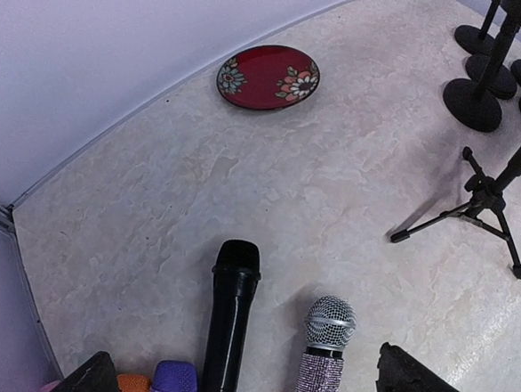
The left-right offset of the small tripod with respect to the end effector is 25.8cm right.
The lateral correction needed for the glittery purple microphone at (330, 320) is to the right.
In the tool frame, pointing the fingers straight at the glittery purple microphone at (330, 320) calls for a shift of 7.7cm right and 11.3cm down.
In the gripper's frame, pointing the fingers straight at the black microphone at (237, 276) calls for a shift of 0.6cm left and 9.7cm down.
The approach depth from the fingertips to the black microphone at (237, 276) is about 17.9cm.
